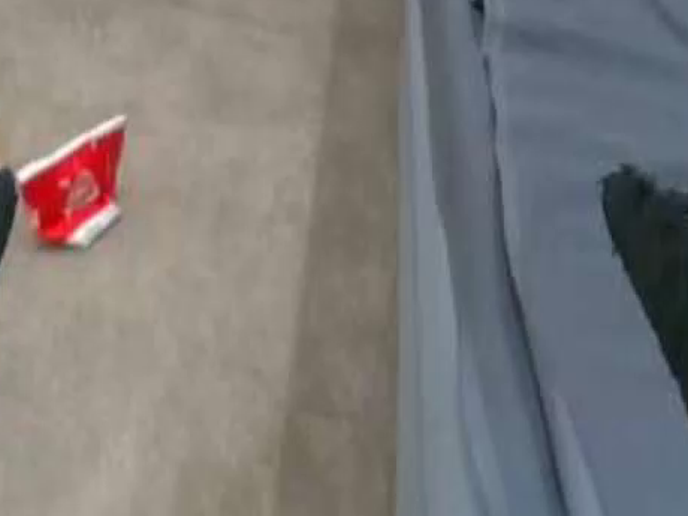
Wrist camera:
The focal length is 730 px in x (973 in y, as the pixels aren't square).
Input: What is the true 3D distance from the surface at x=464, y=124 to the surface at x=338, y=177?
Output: Looks like 0.531 m.
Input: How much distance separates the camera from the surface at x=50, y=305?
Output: Depth: 0.784 m.
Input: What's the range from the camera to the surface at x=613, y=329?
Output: Its depth is about 0.405 m.
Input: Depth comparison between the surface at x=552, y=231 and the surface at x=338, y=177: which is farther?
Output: The surface at x=338, y=177, by depth.
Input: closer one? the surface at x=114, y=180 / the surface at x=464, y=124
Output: I'd say the surface at x=464, y=124.
